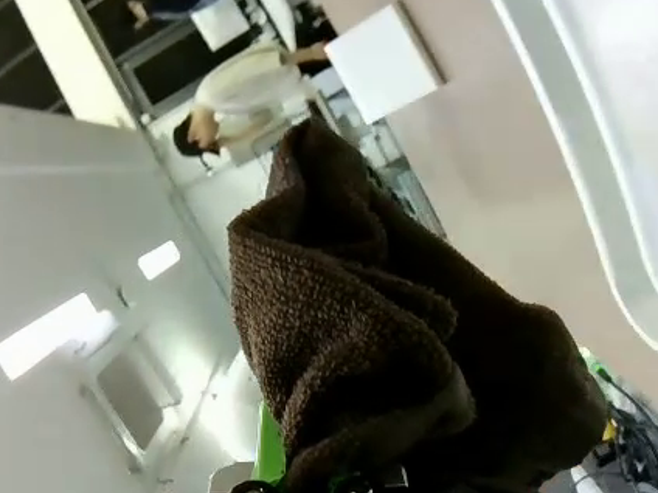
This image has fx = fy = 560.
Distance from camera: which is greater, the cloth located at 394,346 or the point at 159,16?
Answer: Looks like the point at 159,16.
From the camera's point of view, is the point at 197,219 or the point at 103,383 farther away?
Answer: The point at 197,219 is deeper.
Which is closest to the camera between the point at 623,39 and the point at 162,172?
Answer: The point at 623,39 is closer to the camera.
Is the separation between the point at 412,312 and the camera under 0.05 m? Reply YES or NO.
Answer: NO.
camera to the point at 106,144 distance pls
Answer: Its depth is about 4.93 m.
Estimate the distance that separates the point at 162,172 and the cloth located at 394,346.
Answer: That's roughly 5.86 m.
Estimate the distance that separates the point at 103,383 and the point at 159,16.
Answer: About 2.69 m.
